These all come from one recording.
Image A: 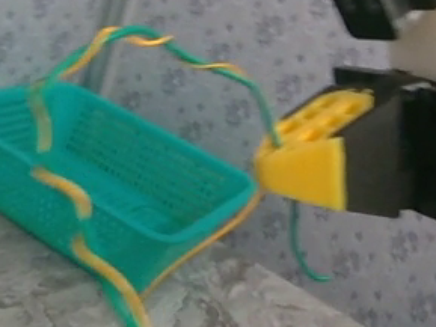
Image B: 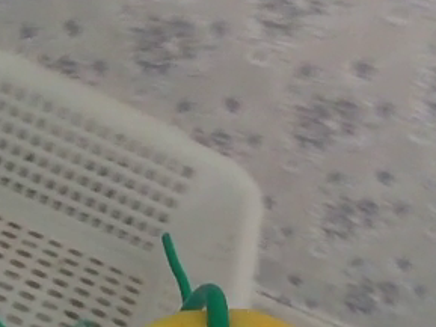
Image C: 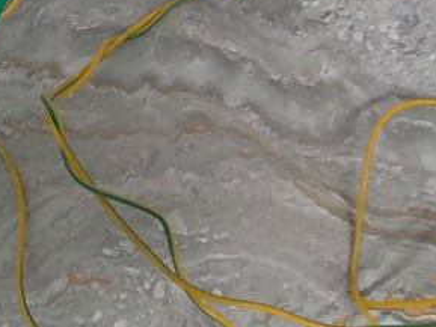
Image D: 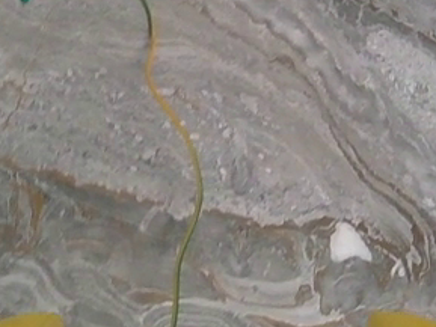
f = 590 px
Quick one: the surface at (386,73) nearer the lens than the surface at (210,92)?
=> No
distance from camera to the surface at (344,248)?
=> Measured from the camera, the surface at (344,248) is 261 mm away.
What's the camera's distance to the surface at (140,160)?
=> In camera coordinates, the surface at (140,160) has a depth of 234 mm.
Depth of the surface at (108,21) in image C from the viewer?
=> From the look of it, the surface at (108,21) in image C is 200 mm from the camera.
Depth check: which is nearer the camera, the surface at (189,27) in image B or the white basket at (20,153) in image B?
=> When the surface at (189,27) in image B and the white basket at (20,153) in image B are compared by distance to the camera, the closer is the surface at (189,27) in image B.
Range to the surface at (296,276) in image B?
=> In camera coordinates, the surface at (296,276) in image B has a depth of 485 mm.
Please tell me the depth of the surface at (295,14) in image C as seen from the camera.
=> The surface at (295,14) in image C appears at a camera distance of 207 mm.
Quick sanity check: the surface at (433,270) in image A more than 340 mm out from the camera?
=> Yes
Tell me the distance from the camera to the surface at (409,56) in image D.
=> From the lens, the surface at (409,56) in image D is about 326 mm away.
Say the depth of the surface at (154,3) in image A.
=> The estimated depth of the surface at (154,3) in image A from the camera is 894 mm.
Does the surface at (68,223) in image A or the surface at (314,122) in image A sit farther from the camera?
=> Of the two, the surface at (68,223) in image A and the surface at (314,122) in image A, the farther is the surface at (68,223) in image A.
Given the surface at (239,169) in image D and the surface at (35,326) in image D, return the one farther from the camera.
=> Between the surface at (35,326) in image D and the surface at (239,169) in image D, the one that lies farther from the camera is the surface at (239,169) in image D.
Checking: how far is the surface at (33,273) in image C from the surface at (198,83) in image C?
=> In the real scene, the surface at (33,273) in image C and the surface at (198,83) in image C are separated by 81 mm, point to point.
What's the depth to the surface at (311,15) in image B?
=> Measured from the camera, the surface at (311,15) in image B is 344 mm away.
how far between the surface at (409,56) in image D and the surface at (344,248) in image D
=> The distance from the surface at (409,56) in image D to the surface at (344,248) in image D is 126 mm.
